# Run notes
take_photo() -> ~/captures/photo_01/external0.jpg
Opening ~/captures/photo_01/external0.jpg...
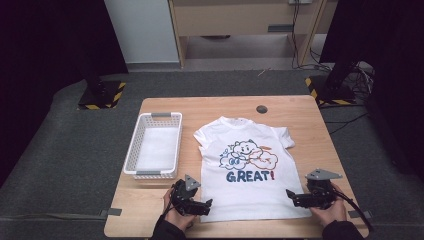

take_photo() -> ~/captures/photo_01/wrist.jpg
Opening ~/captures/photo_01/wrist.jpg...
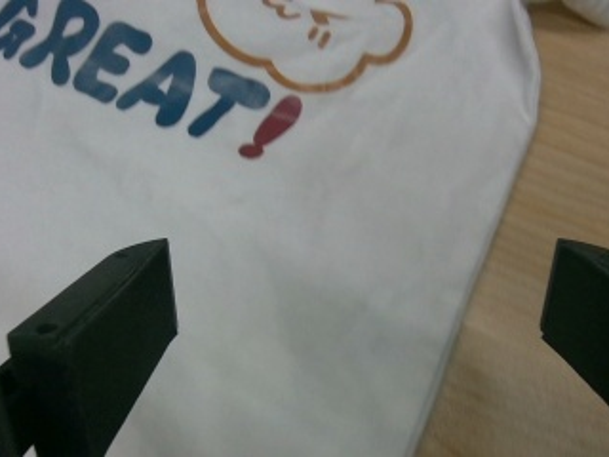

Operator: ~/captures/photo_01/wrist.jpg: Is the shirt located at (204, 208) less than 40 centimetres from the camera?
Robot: yes
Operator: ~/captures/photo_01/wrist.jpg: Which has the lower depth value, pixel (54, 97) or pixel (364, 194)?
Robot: pixel (364, 194)
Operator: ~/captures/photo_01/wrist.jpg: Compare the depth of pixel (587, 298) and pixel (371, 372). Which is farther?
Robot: pixel (371, 372)
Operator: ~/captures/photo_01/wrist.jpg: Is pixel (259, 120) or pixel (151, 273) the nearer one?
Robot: pixel (151, 273)
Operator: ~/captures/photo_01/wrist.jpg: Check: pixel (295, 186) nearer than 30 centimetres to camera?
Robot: yes
